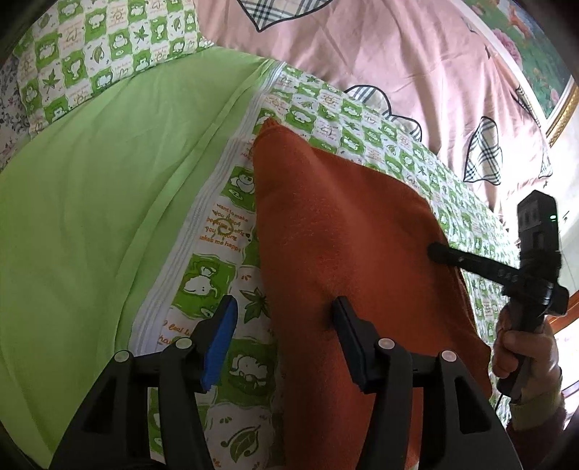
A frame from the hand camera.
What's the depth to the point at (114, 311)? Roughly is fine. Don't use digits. Ten centimetres
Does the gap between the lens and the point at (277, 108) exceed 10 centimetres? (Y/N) Y
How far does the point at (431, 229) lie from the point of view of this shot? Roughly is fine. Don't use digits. Twenty-one centimetres
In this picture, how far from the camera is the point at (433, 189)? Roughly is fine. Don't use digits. Thirty-five centimetres
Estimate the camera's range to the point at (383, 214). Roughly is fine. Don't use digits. Twenty centimetres
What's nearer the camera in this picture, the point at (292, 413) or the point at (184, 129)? The point at (292, 413)
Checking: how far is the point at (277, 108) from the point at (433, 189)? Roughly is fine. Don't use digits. Thirty-two centimetres
